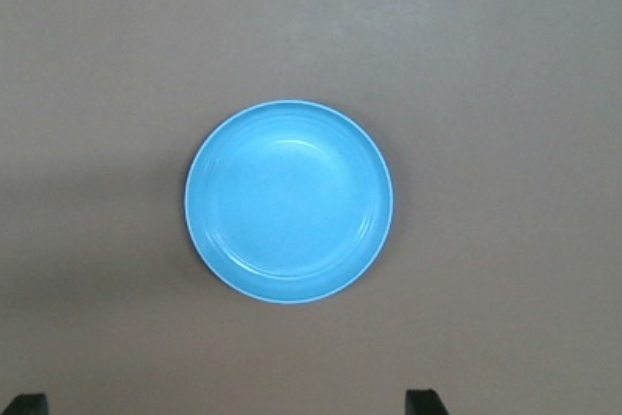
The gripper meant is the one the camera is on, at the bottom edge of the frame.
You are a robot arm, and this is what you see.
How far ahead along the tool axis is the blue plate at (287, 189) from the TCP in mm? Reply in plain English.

Looks like 429 mm.

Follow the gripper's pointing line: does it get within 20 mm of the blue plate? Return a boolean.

false

